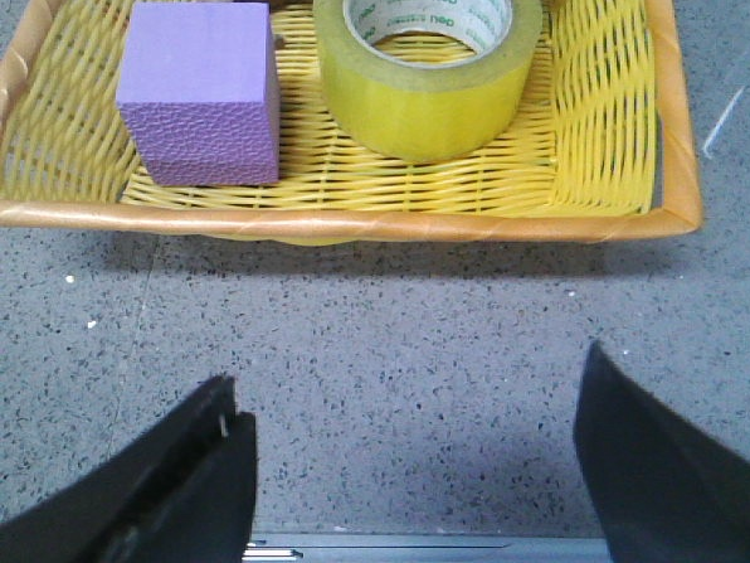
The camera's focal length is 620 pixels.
range to the purple sponge block from gripper tips = 0.190m.
the yellow basket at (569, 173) left/right of gripper = Right.
gripper line to the tape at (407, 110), vertical (wrist cam) = 0.029m up.
